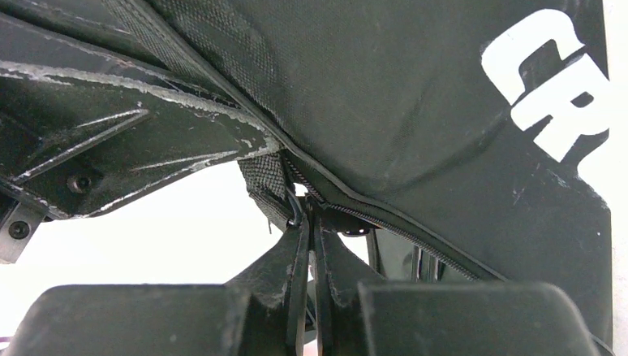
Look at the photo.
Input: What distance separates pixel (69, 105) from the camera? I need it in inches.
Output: 3.8
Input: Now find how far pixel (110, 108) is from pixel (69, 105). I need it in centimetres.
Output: 1.1
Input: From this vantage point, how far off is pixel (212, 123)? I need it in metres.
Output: 0.100
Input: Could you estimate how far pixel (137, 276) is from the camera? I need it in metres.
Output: 0.667
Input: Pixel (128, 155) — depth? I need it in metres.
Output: 0.114
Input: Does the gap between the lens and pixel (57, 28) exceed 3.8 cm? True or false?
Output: true
